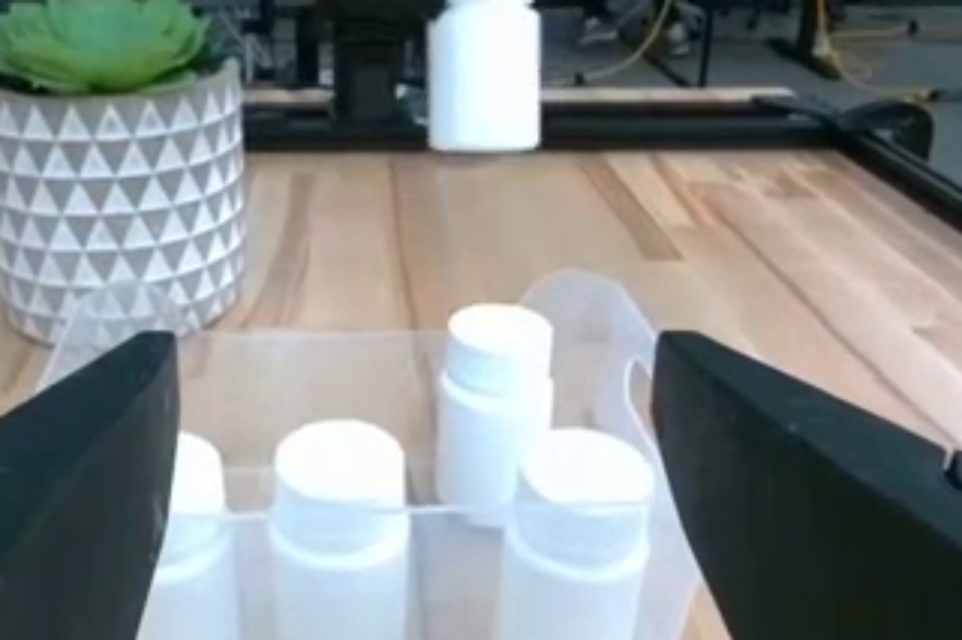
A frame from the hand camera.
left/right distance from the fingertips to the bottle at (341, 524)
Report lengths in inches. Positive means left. +0.5
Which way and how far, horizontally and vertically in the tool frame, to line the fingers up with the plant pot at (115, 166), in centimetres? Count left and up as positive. +11.5, -7.4
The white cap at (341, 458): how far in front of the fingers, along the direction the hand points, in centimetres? 12.9
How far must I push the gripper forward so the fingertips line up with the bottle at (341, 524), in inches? 4.3
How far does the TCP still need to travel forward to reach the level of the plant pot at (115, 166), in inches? 12.7
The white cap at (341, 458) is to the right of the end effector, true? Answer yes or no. No.
